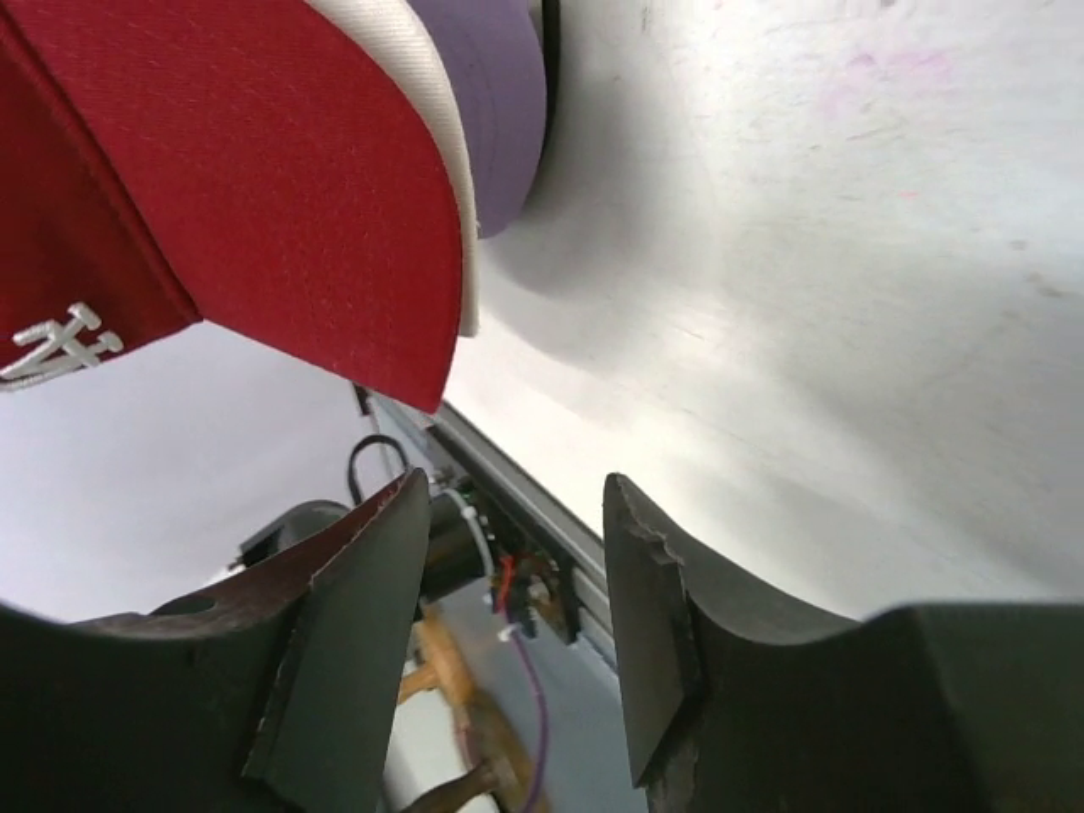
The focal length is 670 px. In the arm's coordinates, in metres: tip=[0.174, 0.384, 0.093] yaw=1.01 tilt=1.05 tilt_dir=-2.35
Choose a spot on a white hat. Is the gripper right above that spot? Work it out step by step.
White hat: at (412, 77)
Going straight down, the gripper lands at: (760, 390)
Offset right in the image ≈ -0.039 m
Offset up in the image ≈ 0.077 m
Image right, in the arm's axes = (cos(yaw), sin(yaw)) = (cos(1.01), sin(1.01)) = (0.532, 0.847)
Image up, in the arm's axes = (-sin(yaw), cos(yaw)) = (-0.847, 0.532)
Move = offset right · image right + offset up · image up = -0.039 · (0.532, 0.847) + 0.077 · (-0.847, 0.532) = (-0.086, 0.008) m
Goal = tip + move = (0.174, 0.384) + (-0.086, 0.008) = (0.088, 0.392) m
Distance to move = √((-0.086)² + 0.008²) = 0.086 m
Lined up (within 0.02 m)? 0.086 ≥ 0.02, so no
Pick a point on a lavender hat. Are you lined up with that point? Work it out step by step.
Lavender hat: at (495, 94)
Going straight down, the gripper lands at: (760, 390)
Offset right in the image ≈ -0.090 m
Offset up in the image ≈ 0.058 m
Image right, in the arm's axes = (cos(yaw), sin(yaw)) = (cos(1.01), sin(1.01)) = (0.532, 0.847)
Image up, in the arm's axes = (-sin(yaw), cos(yaw)) = (-0.847, 0.532)
Move = offset right · image right + offset up · image up = -0.090 · (0.532, 0.847) + 0.058 · (-0.847, 0.532) = (-0.097, -0.045) m
Goal = tip + move = (0.174, 0.384) + (-0.097, -0.045) = (0.077, 0.339) m
Distance to move = √((-0.097)² + (-0.045)²) = 0.107 m
Lined up (within 0.02 m)? 0.107 ≥ 0.02, so no
